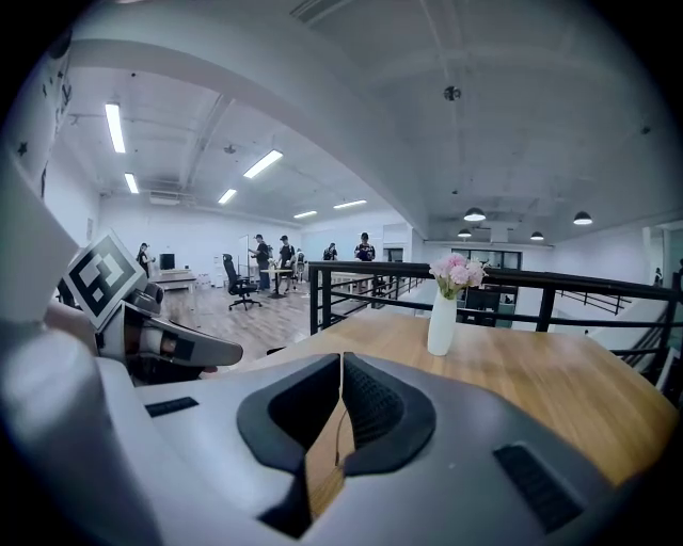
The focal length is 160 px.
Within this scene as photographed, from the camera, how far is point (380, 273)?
96.0 centimetres

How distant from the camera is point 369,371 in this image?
0.082 m

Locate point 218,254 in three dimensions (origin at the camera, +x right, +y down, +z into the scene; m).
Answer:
(-4.056, -0.642, 4.516)

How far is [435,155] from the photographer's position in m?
2.584

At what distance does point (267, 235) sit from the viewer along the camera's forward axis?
5.500 metres

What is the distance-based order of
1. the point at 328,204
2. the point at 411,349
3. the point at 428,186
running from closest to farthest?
the point at 411,349 < the point at 428,186 < the point at 328,204

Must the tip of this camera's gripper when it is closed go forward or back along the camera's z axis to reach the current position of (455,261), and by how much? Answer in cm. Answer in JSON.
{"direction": "forward", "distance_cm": 24.4}

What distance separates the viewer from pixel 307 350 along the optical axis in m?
0.450

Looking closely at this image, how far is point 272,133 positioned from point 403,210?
302.6 centimetres

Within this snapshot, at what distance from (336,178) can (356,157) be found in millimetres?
2752

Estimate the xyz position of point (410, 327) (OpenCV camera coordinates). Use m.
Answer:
(0.279, 0.221, 0.614)

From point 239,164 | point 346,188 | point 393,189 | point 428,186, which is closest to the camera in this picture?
point 393,189

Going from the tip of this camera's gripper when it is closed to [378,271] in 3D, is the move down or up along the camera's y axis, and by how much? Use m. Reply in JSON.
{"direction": "up", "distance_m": 0.068}

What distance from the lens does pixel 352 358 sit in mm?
100

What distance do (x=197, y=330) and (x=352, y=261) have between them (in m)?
2.505

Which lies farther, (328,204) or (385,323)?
(328,204)

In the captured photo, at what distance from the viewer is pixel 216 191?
4017 mm

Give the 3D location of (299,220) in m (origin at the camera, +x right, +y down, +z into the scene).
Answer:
(-1.582, -1.986, 5.694)

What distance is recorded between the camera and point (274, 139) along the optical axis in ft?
8.127

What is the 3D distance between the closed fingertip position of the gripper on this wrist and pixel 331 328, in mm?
535

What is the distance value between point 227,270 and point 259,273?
1.190 m

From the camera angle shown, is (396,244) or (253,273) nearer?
(253,273)

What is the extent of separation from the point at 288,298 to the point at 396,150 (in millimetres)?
3953

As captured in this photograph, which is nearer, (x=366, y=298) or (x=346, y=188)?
(x=366, y=298)

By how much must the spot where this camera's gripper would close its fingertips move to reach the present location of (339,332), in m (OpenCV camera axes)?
(-0.002, 0.167, 0.482)

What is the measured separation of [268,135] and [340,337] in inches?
145.10

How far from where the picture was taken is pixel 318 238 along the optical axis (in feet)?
17.900
